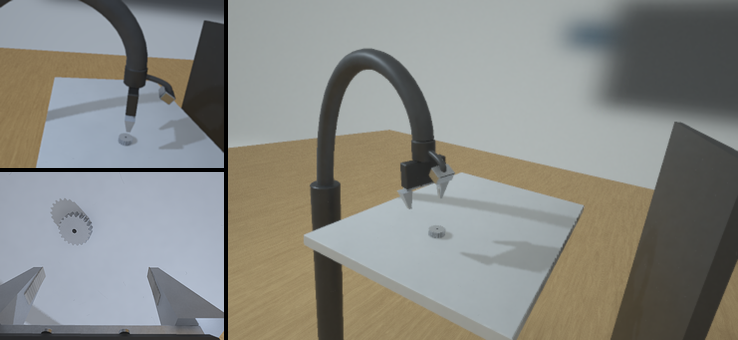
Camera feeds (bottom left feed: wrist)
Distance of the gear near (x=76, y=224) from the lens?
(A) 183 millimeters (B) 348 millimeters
A
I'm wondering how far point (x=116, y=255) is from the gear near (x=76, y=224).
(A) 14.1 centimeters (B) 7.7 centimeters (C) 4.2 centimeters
B
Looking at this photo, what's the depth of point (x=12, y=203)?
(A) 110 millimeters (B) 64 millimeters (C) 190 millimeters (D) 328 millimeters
C
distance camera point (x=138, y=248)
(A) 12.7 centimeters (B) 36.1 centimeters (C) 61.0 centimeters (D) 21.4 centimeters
D
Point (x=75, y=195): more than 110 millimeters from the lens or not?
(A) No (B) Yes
B
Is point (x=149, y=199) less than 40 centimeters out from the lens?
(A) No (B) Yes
B
